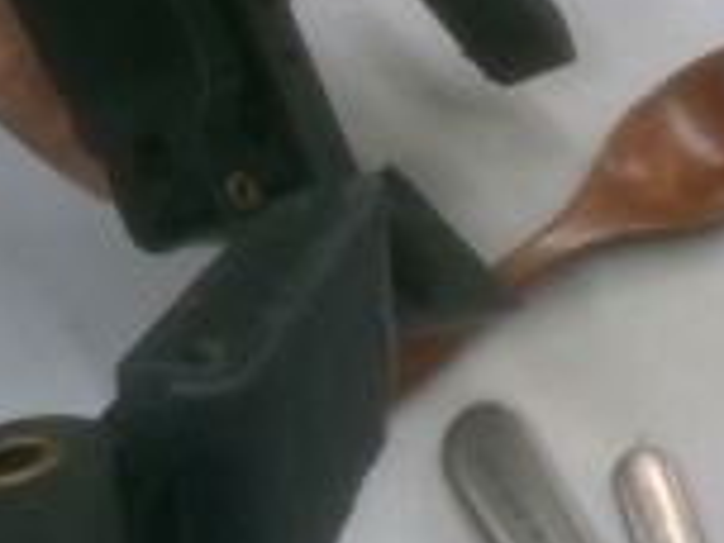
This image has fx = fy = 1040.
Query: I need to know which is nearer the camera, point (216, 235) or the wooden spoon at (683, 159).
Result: That's point (216, 235).
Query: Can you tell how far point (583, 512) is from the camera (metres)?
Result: 0.213 metres from the camera.
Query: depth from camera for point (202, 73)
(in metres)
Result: About 0.159 metres from the camera.
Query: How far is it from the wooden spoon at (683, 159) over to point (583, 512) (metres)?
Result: The distance is about 0.081 metres.
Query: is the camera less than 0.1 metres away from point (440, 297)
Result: No
